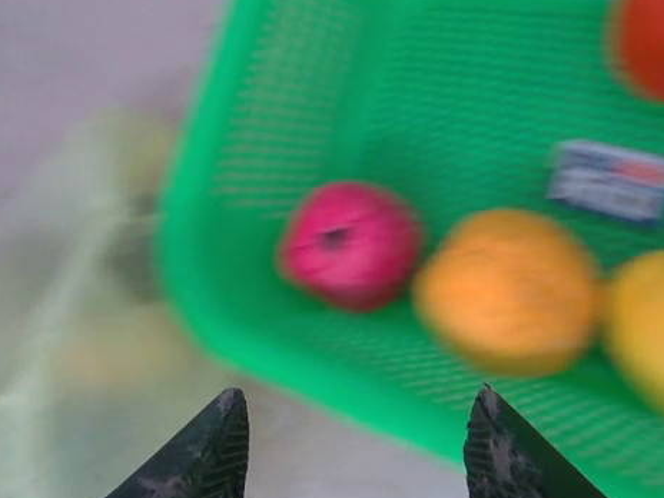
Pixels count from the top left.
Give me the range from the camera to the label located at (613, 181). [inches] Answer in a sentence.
From where the picture was taken, the label located at (613, 181) is about 10.6 inches away.
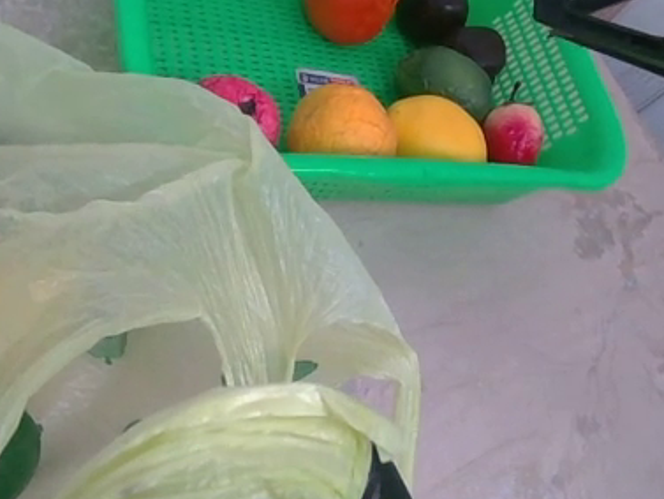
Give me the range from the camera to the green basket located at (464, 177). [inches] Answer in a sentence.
From where the picture was taken, the green basket located at (464, 177) is about 17.0 inches away.
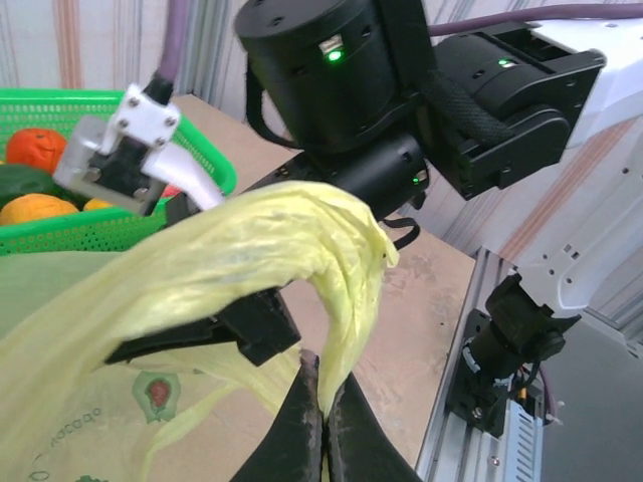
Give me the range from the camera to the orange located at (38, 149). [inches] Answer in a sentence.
From where the picture was taken, the orange located at (38, 149) is about 18.4 inches away.
